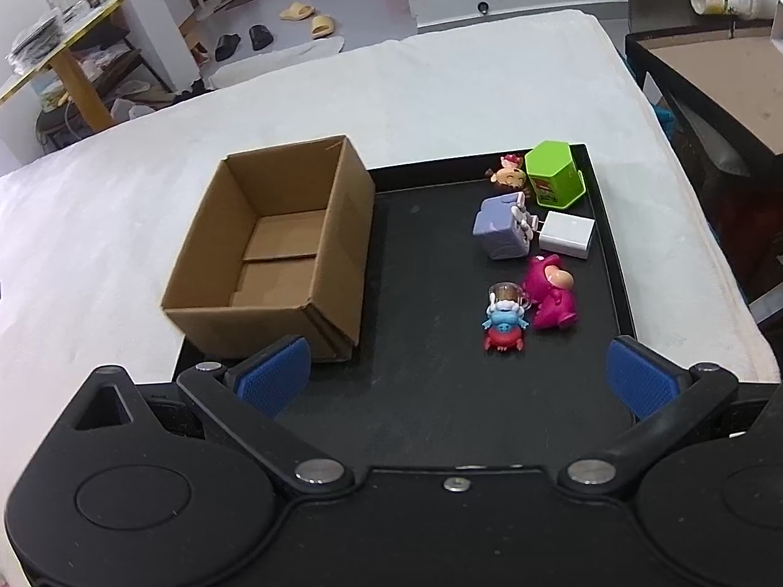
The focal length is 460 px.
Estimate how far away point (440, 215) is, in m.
0.472
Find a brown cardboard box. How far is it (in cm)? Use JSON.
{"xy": [273, 255], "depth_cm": 45.7}
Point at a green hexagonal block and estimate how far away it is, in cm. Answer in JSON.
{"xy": [559, 185], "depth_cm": 42.5}
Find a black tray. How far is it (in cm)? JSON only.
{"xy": [420, 393], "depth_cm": 35.3}
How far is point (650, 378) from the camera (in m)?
0.099
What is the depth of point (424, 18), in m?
1.652
